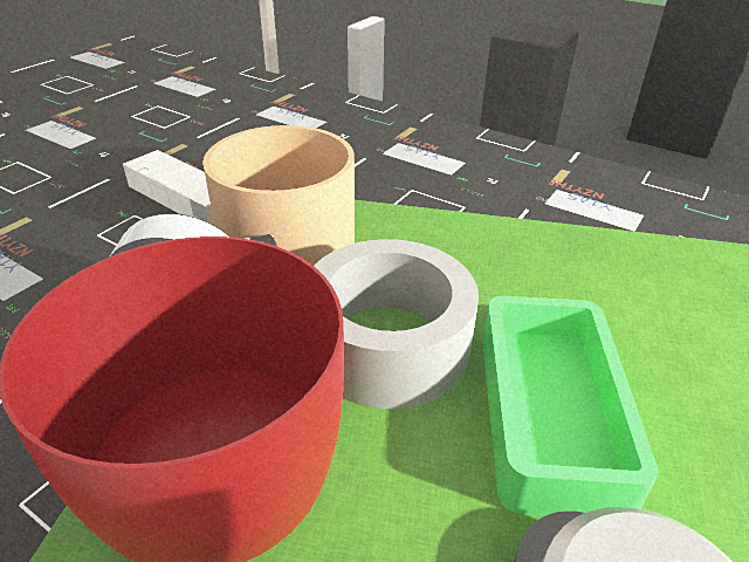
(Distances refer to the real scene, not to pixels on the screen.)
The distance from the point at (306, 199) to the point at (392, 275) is 79 mm.
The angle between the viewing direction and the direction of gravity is 52 deg.
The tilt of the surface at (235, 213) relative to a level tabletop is 90 deg.
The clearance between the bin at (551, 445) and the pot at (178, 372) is 83 mm.
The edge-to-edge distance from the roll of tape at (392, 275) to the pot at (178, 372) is 7 mm.
